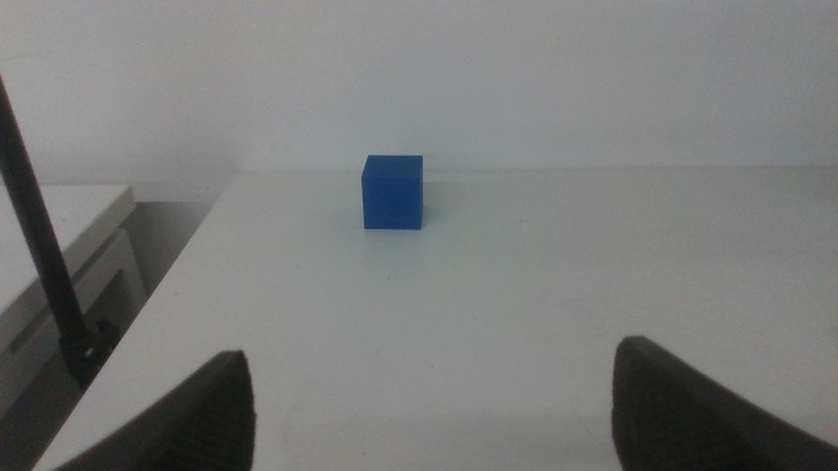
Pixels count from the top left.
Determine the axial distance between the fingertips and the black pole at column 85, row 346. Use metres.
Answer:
Roughly 0.301m.
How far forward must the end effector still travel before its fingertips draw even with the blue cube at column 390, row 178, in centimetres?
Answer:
Approx. 38.8cm.
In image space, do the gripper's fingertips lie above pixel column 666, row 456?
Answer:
Yes.
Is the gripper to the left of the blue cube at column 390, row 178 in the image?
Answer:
No.
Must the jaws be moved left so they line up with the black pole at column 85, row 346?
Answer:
Yes.
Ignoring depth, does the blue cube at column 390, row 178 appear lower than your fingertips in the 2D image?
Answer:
No.
